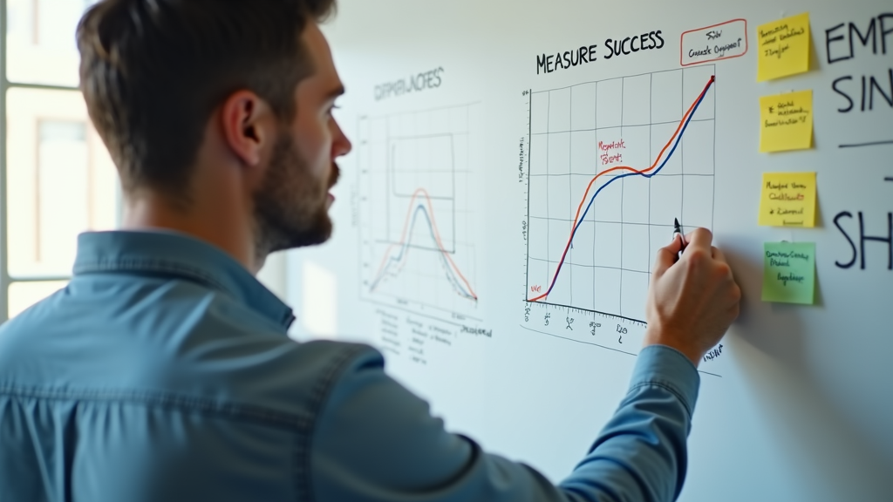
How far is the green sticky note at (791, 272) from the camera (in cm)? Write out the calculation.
Opposite edges: (787, 241), (787, 302)
True size ~ 7.9 cm
Size in pixels = 302 - 241 = 61 px
Focal length ~ 700 px
Distance from the camera = focal length * true size / size in pixels = 700 * 7.9 / 61 = 90.7 cm
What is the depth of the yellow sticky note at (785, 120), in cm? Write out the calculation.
Opposite edges: (785, 93), (785, 150)
True size ~ 7.3 cm
Size in pixels = 150 - 93 = 57 px
Distance from the camera = focal length * true size / size in pixels = 700 * 7.3 / 57 = 89.6 cm
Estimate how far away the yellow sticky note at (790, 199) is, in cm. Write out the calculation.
Opposite edges: (760, 199), (815, 199)
True size ~ 7.1 cm
Size in pixels = 815 - 760 = 55 px
Distance from the camera = focal length * true size / size in pixels = 700 * 7.1 / 55 = 90.4 cm
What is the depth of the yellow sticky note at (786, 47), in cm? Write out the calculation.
Opposite edges: (807, 12), (758, 81)
True size ~ 10.8 cm
Size in pixels = sqrt((807 - 758)**2 + (81 - 12)**2) = 85 px
Distance from the camera = focal length * true size / size in pixels = 700 * 10.8 / 85 = 88.9 cm
